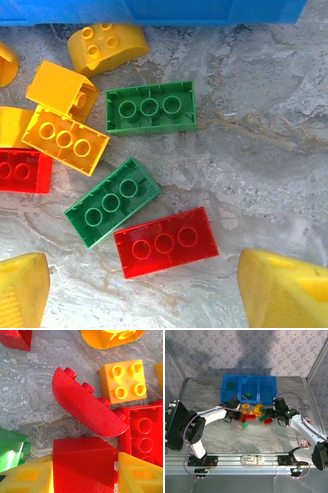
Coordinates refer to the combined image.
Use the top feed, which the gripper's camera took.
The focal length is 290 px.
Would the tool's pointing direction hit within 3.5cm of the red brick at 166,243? No
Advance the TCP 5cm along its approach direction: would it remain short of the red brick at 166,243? Yes
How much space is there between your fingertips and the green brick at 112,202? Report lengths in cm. 11.9cm
